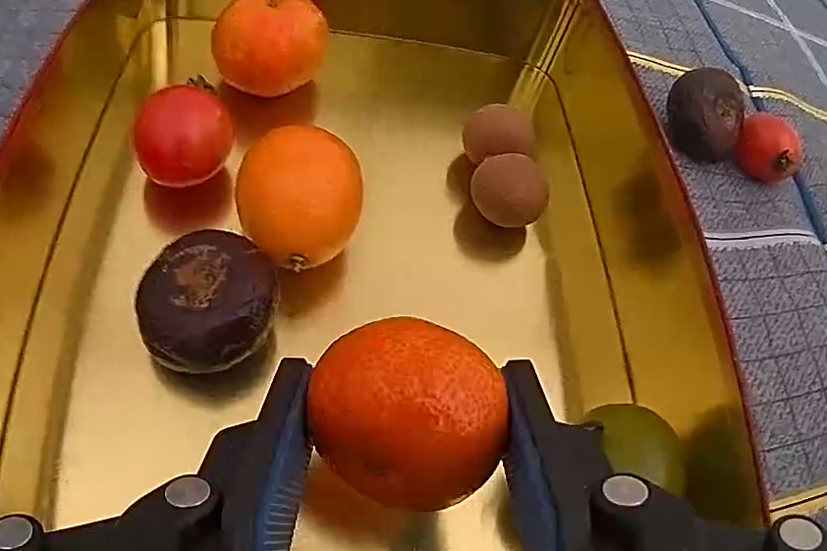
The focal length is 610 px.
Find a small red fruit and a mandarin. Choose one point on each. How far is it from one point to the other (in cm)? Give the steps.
Small red fruit: at (768, 147), depth ≈ 23.3 cm
Mandarin: at (410, 413), depth ≈ 9.3 cm
Difference across the image ≈ 17.1 cm
Depth difference = 23.3 - 9.3 = 14.0 cm
Distance = sqrt(difference across the image^2 + depth difference^2) = sqrt(17.1^2 + 14.0^2) = 22.1 cm
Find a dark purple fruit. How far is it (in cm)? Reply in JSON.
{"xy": [206, 300], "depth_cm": 13.6}
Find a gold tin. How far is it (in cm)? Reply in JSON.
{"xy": [648, 185], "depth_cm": 17.2}
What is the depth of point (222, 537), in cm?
6.8
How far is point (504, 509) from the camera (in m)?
0.143
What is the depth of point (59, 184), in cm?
15.7
